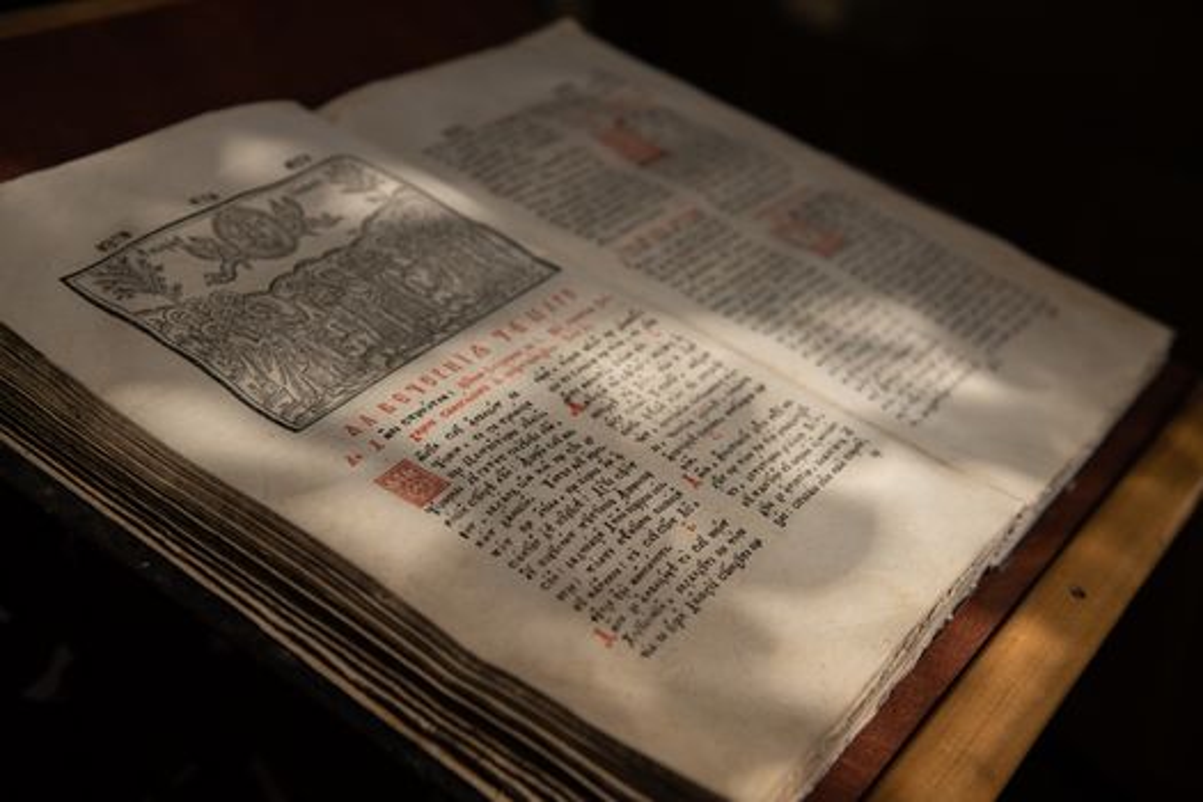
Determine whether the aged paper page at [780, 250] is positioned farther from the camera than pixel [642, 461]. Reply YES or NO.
YES
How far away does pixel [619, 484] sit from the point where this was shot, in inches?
15.8 in
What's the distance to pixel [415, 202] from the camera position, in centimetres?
46.3 cm
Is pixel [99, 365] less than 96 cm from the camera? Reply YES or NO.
YES
